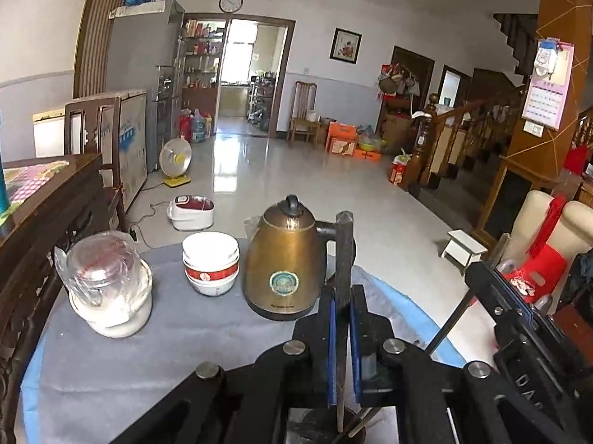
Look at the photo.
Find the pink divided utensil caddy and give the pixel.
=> Not in view
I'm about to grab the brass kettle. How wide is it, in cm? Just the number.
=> 15.3
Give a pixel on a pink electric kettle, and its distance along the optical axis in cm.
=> Pink electric kettle not visible
